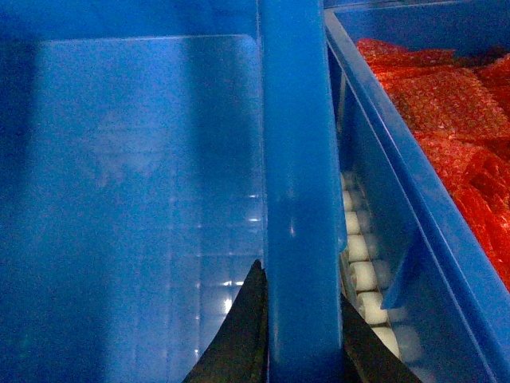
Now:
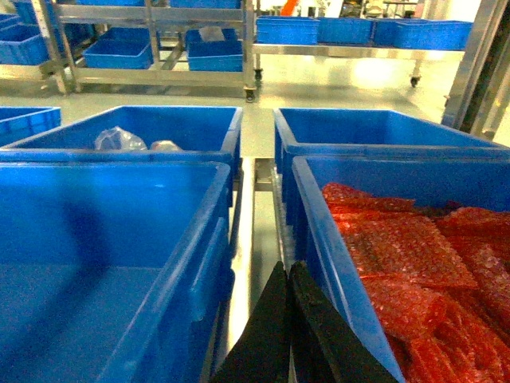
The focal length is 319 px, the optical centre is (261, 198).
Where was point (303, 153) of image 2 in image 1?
[330, 5]
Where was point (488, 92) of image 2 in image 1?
out of view
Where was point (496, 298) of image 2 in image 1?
out of view
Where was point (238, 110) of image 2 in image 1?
out of view
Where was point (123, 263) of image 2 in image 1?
hidden
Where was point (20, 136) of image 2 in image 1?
out of view
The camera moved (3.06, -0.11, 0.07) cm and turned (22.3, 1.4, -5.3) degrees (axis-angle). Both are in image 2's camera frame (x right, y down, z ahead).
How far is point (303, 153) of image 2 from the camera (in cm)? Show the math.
Same point in image 1: (330, 5)
Lens distortion: small
With the camera's turn undone = (330, 5) rotated by (-22.3, -1.4, 5.3) degrees = (323, 154)
Parallax in x = 323 − 303 = 20 px
Pixels from centre = 323 − 261 = 62 px
Depth = (focal length × move right − pixels from centre × move ahead) ÷ parallax = (319 × 3.06 − 62 × 0.07) ÷ 20 = (976.14 − 4.34) ÷ 20 = 971.8 ÷ 20 = 48.6 cm
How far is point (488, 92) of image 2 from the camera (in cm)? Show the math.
Same point in image 1: out of view, so can't triangulate
Depth by eye ≈ 69.8 cm
